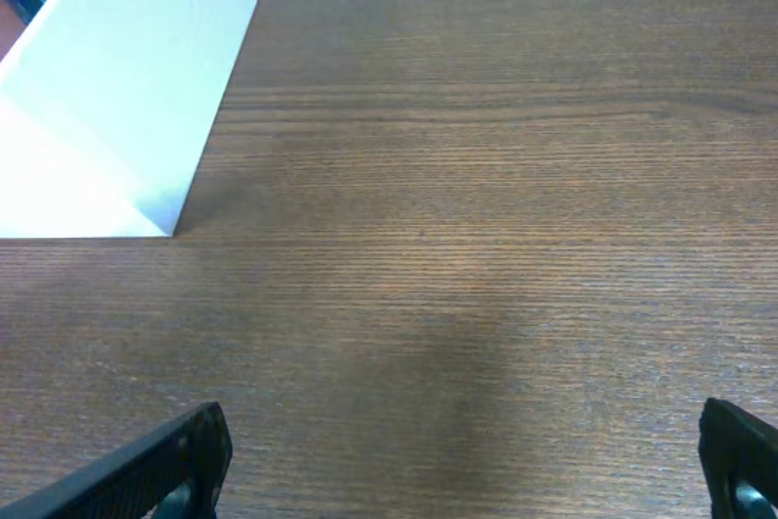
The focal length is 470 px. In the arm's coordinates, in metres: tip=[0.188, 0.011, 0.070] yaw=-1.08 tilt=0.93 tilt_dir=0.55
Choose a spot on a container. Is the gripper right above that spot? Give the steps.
Container: at (113, 117)
Going straight down, the gripper lands at: (471, 464)
Gap right in the picture ≈ -0.139 m
Gap up in the picture ≈ 0.123 m
Picture right, in the arm's axes = (cos(yaw), sin(yaw)) = (cos(-1.08), sin(-1.08)) = (0.471, -0.882)
Picture up, in the arm's axes = (-sin(yaw), cos(yaw)) = (0.882, 0.471)
Move = gap right * picture right + gap up * picture up = -0.139 * (0.471, -0.882) + 0.123 * (0.882, 0.471) = (0.043, 0.181) m
Target = tip + move = (0.188, 0.011) + (0.043, 0.181) = (0.231, 0.192) m
Length of the move = sqrt(0.043^2 + 0.181^2) = 0.186 m
Lined up (within 0.02 m)? 0.186 >= 0.02, so no
